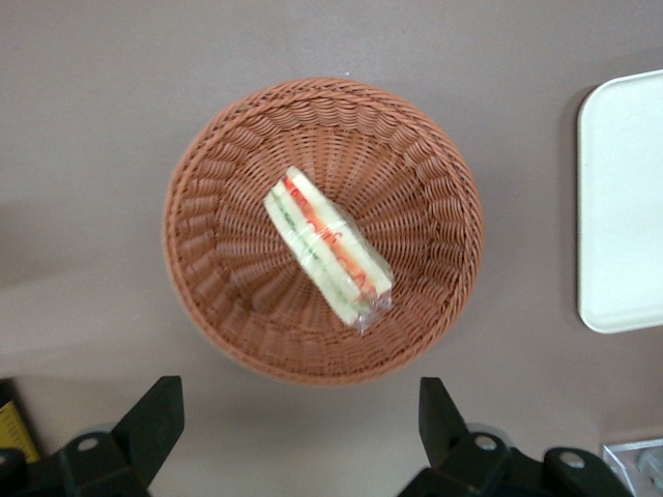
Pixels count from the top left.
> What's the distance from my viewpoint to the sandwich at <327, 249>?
32.6 cm
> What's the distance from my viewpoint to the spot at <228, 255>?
41.2 cm
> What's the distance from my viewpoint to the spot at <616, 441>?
49.9 cm
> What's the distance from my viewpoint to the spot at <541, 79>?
37.5 cm
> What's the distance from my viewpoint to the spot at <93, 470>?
9.4 cm
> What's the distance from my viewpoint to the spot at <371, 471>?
51.3 cm
